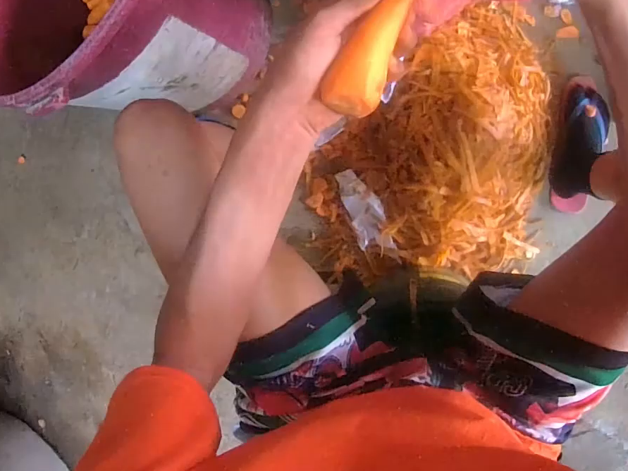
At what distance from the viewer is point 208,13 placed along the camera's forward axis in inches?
21.25

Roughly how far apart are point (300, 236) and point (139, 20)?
57.6cm

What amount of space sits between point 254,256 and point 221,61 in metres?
0.450

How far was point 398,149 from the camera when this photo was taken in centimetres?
75.9

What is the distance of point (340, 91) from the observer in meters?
0.292

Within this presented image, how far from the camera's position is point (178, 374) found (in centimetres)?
34.8

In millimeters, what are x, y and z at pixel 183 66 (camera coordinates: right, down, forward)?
(-194, -242, 582)

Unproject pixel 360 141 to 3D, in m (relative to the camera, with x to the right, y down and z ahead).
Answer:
(0.088, -0.178, 0.812)

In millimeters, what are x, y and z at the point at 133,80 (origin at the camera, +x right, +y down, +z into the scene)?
(-242, -198, 515)

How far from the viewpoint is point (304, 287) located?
45.9 cm

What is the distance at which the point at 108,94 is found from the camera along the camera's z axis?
0.525 m

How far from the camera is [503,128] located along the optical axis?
0.663m

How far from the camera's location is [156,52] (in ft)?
1.620

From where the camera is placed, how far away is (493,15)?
0.736 m
